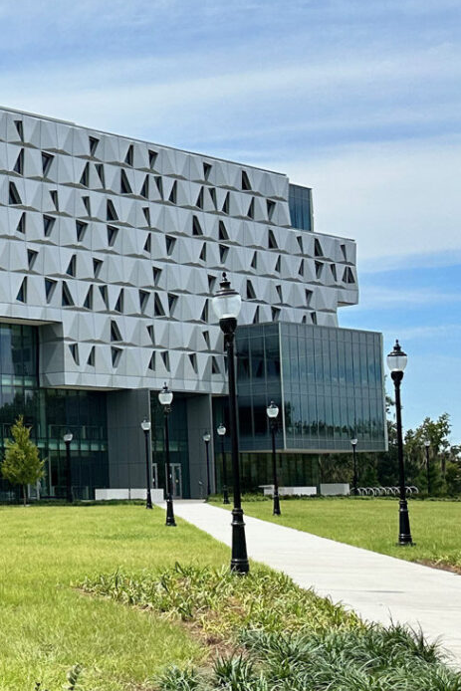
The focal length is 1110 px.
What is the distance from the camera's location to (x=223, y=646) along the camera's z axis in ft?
35.5

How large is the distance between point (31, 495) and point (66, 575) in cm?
6198

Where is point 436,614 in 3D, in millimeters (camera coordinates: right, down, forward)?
(2546, 3328, 13961)

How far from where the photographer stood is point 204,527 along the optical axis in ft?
119

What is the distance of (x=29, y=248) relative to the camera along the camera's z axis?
7541cm

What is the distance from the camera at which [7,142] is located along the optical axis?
74384 mm

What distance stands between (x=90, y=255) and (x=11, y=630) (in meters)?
68.7

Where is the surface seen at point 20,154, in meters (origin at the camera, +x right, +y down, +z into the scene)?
(-14.32, -12.99, 75.30)

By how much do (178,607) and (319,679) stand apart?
471cm

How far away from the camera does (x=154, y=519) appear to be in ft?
135

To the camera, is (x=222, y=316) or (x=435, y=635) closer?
(x=435, y=635)

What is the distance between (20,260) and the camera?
7479cm

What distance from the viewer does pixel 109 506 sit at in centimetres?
6153

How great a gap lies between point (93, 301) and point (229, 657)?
70.8 meters

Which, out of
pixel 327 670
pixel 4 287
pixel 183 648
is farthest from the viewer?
pixel 4 287

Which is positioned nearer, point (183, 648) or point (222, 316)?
point (183, 648)

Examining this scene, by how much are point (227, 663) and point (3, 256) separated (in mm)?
66948

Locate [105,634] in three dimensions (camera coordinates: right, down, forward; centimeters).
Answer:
(-126, 291, 1125)

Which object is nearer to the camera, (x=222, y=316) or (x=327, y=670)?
(x=327, y=670)

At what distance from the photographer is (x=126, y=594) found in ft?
48.0

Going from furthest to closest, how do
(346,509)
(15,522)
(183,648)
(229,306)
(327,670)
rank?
(346,509), (15,522), (229,306), (183,648), (327,670)

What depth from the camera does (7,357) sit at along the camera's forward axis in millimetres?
77980

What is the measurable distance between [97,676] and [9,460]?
204 ft
